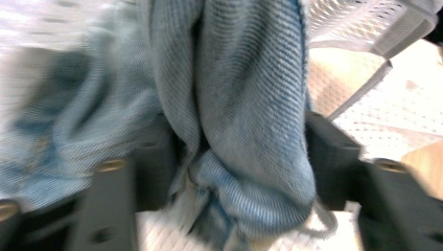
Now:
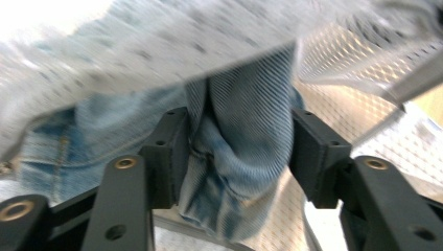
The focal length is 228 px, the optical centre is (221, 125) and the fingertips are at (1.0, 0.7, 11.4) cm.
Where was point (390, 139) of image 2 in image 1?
[375, 100]
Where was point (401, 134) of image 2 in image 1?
[387, 92]
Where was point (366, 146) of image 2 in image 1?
[350, 111]
